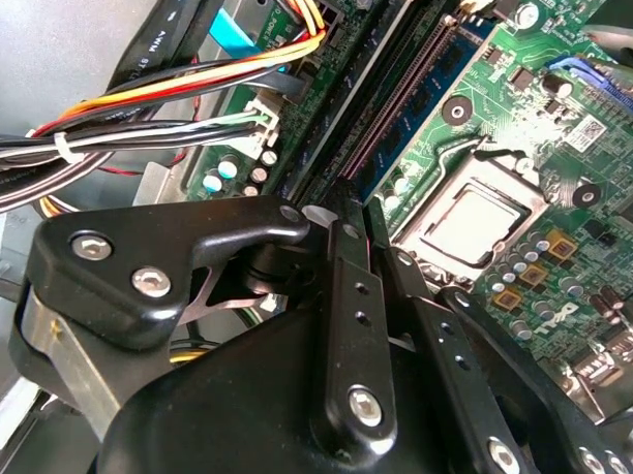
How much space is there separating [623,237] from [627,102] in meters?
0.073

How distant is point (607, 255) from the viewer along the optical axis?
0.196m

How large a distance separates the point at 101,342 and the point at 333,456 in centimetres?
4.3

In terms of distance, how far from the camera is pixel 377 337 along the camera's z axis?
3.32 inches

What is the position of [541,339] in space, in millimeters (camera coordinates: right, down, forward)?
(128, 58, 230)

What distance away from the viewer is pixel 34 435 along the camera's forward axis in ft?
0.670

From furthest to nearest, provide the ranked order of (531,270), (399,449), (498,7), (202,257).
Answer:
(531,270), (498,7), (202,257), (399,449)

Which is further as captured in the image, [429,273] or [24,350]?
[429,273]

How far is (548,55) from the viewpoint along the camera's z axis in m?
0.148

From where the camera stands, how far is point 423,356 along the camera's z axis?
90 mm

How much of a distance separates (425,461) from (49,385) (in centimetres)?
7.3

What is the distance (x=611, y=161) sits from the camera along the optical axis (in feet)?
0.559

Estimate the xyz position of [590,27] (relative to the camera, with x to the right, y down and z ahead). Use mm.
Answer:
(82, -63, 119)

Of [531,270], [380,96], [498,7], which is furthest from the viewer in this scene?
[531,270]

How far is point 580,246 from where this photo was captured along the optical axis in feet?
0.637

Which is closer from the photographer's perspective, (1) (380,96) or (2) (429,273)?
(1) (380,96)

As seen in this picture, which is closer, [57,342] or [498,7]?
[57,342]

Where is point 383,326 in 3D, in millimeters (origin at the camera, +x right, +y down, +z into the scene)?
(14, 19, 88)

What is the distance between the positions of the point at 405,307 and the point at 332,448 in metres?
0.049

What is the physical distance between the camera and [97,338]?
0.232 feet

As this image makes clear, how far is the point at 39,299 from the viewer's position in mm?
72

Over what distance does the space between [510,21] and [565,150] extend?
5.9cm

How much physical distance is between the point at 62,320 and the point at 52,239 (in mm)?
15
